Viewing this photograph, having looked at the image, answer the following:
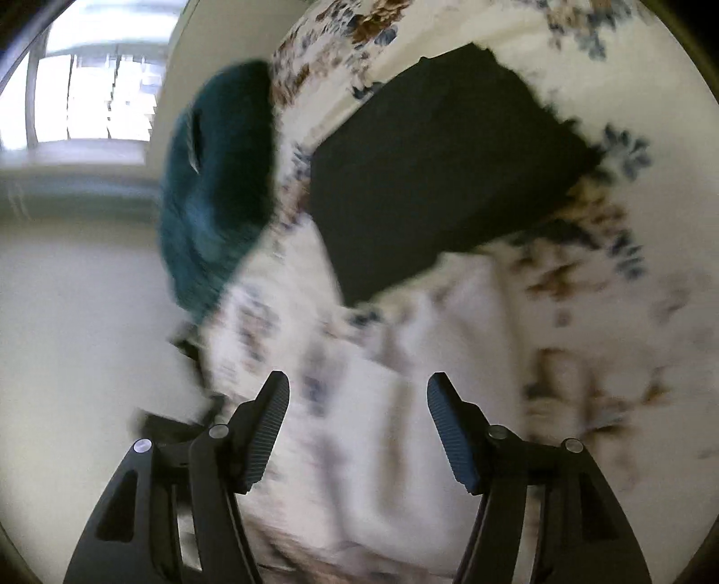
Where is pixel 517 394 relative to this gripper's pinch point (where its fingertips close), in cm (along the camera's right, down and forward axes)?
(11.8, 3.0, 4.8)

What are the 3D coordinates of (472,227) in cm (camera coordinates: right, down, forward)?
(9.0, -6.2, 20.3)

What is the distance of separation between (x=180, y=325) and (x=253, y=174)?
5.460ft

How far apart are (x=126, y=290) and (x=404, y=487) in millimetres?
2112

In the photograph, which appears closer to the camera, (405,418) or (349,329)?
(405,418)

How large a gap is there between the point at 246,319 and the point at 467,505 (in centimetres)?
54.1

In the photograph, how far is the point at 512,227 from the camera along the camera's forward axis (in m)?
0.18

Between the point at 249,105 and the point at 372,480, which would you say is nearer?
the point at 372,480

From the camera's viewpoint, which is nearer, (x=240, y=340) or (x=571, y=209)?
(x=571, y=209)

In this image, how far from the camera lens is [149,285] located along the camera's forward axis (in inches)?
63.16

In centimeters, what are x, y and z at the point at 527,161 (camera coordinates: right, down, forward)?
(12.5, -10.7, 15.8)

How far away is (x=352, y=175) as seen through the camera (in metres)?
0.29

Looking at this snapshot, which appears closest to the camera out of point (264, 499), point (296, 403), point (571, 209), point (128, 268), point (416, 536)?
point (571, 209)

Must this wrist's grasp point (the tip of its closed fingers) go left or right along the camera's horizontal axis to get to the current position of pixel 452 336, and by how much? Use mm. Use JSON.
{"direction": "right", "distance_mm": 77}

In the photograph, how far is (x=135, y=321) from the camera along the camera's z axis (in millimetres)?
1470

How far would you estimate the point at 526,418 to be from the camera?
0.555 feet

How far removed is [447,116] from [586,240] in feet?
0.52

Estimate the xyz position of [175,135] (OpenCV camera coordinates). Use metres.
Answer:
(-0.547, -0.507, 0.582)

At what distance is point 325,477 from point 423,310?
0.920 feet

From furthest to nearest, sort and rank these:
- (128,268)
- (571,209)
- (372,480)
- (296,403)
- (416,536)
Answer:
(128,268), (296,403), (372,480), (416,536), (571,209)

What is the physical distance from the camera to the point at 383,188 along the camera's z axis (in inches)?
10.25

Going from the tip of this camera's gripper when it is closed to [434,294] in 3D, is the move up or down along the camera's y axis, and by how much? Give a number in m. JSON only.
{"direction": "up", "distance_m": 0.047}

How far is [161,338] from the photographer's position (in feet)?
5.19

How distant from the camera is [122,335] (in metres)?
1.38

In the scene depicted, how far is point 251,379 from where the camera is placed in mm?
551

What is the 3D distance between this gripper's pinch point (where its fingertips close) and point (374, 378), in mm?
168

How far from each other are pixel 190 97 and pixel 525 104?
5.195 ft
